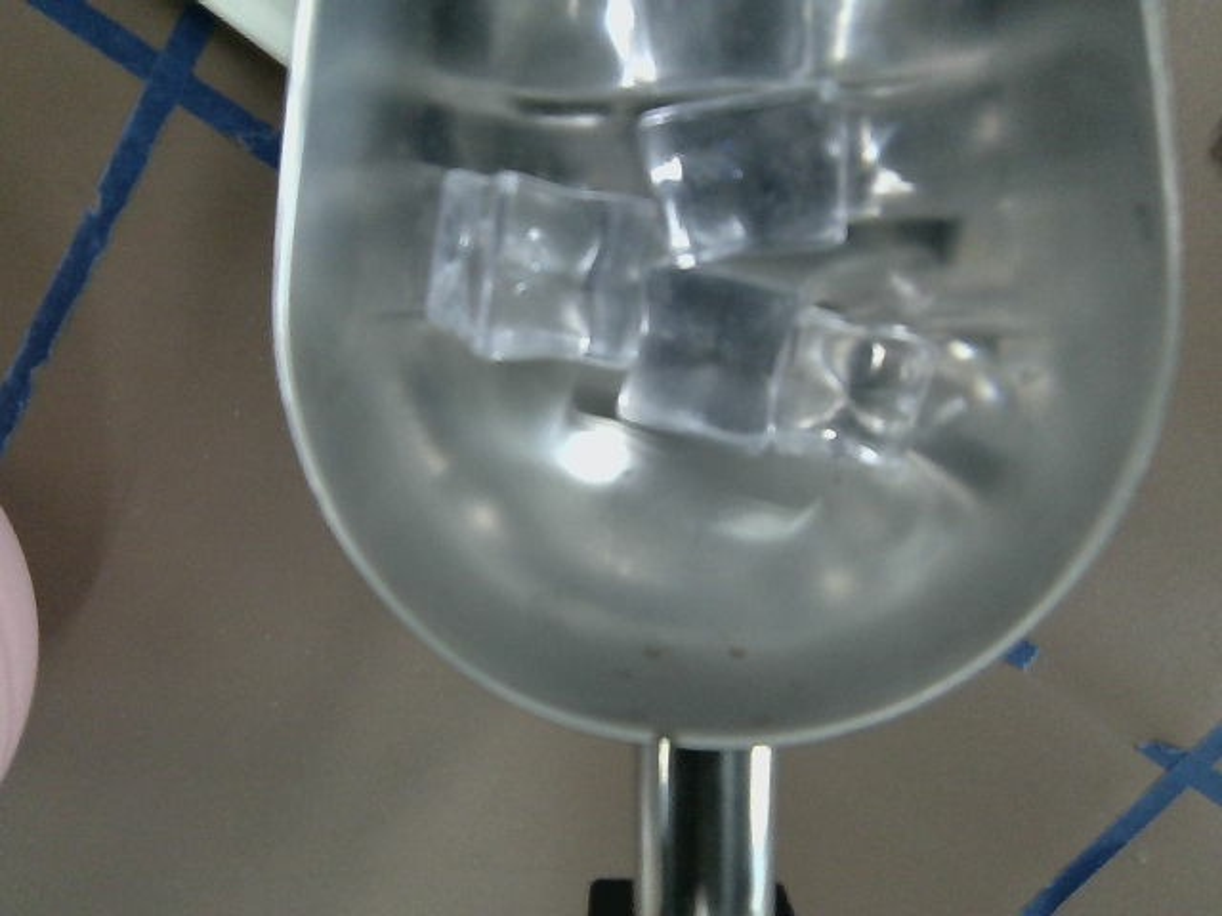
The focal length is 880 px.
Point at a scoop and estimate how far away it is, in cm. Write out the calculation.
Position in the image: (711, 602)
Edges: (302, 458), (1148, 458)
Size in the image = 1148 − 302 = 846 px
Actual size ≈ 11.8 cm
Distance = focal length × actual size / size in the image = 880 × 11.8 / 846 = 12.3 cm
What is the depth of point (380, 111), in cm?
13.2
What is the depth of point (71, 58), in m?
0.26
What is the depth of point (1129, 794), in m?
0.31
